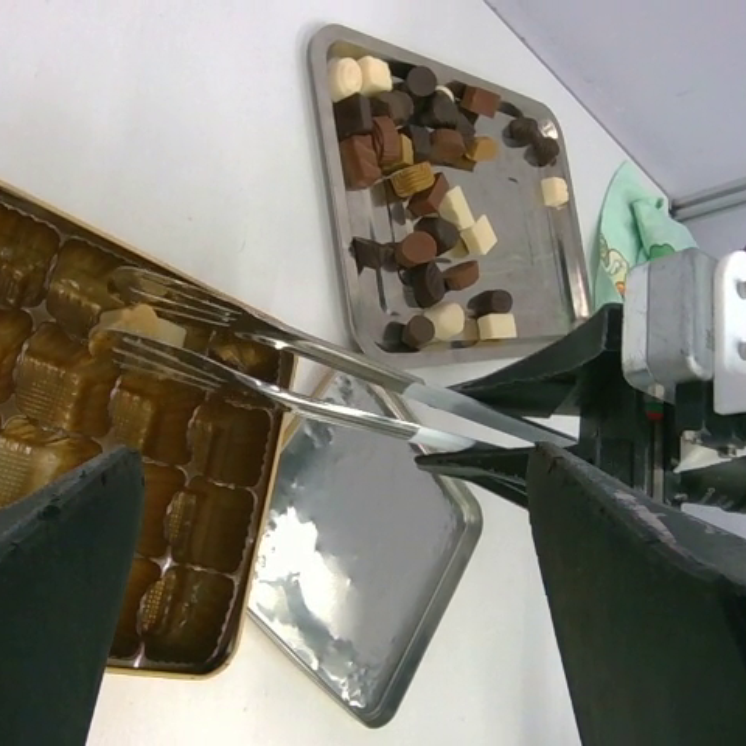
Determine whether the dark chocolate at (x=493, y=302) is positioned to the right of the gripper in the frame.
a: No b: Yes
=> b
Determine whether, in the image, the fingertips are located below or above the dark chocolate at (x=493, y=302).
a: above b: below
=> b
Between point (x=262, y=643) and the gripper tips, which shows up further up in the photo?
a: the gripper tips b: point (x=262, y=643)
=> a
